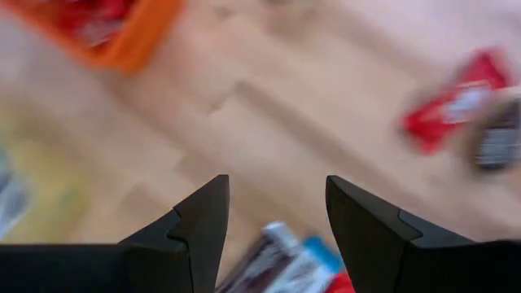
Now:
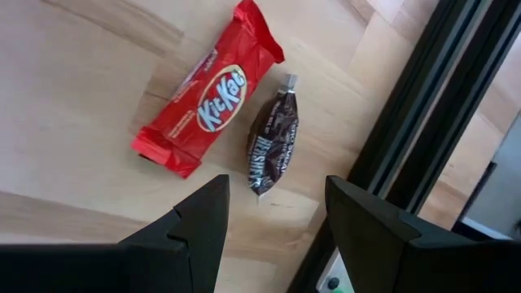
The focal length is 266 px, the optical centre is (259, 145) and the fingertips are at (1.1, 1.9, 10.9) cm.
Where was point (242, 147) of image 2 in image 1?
[468, 143]
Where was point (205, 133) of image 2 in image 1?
[444, 123]
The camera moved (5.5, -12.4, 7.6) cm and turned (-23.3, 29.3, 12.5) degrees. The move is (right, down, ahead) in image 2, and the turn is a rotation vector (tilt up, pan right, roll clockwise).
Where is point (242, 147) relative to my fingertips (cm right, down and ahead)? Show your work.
Same point in image 1: (468, 143)
Lens distortion: small
With the camera's turn undone = (468, 143) rotated by (23.3, -29.3, -12.5) degrees = (295, 12)
Parallax in y = 12 - 147 = -135 px
Pixels from centre = 12 - 145 = -133 px
Depth = (focal length * move down - pixels from centre * move ahead) / parallax = (266 * (-12.4) - (-133) * 7.6) / (-135) = (-3298.4 - (-1010.8)) / (-135) = -2287.6 / (-135) = 16.9 cm
Right of the camera = (x - centre x) * depth / focal length = (242 - 259) * 16.9 / 266 = -1.1 cm
Down from the camera = (y - centre y) * depth / focal length = (147 - 145) * 16.9 / 266 = 0.1 cm
Offset = (right, down, depth) - fingertips = (-1.1, 0.1, 16.9) - (1.1, 1.9, 10.9) = (-2.2, -1.8, 6.0) cm
Between the fingers? no
